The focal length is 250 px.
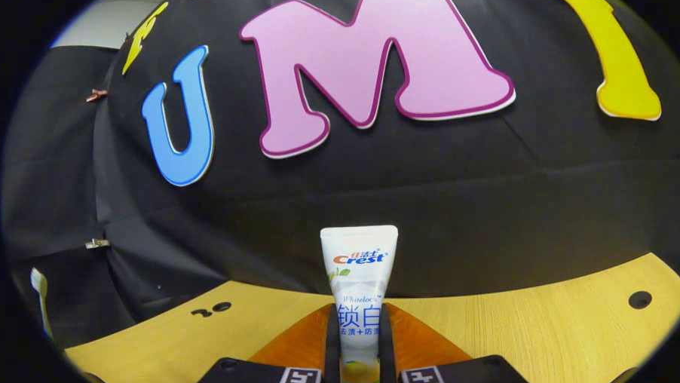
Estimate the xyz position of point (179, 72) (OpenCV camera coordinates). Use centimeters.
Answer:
(-36.9, -30.5, 39.2)

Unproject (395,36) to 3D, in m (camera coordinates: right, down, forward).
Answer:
(0.066, -0.226, 0.246)

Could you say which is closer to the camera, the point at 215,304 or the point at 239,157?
the point at 239,157

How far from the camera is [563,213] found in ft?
0.733

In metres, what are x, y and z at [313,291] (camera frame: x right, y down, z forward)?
(-0.059, 0.243, 0.481)

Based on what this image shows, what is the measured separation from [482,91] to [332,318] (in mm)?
299

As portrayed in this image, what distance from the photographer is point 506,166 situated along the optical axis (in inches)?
9.72

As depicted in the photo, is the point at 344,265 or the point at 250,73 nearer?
the point at 344,265

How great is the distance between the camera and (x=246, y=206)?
1.424ft

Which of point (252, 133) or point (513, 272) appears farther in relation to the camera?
point (252, 133)

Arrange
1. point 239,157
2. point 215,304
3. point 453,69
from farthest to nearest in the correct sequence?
point 215,304 → point 239,157 → point 453,69

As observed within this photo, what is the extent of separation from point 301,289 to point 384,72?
1.617ft

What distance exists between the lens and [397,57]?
0.257 metres

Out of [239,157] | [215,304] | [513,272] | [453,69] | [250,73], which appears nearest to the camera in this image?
[453,69]

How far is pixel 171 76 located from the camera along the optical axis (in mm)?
405

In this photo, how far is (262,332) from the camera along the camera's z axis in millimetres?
370

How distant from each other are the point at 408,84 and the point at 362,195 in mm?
179

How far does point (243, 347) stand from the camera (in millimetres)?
320

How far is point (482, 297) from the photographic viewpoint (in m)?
0.316

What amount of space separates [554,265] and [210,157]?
63.5cm

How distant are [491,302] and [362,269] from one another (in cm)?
32.2

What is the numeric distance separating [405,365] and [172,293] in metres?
0.845

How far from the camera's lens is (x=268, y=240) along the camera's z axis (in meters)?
0.454
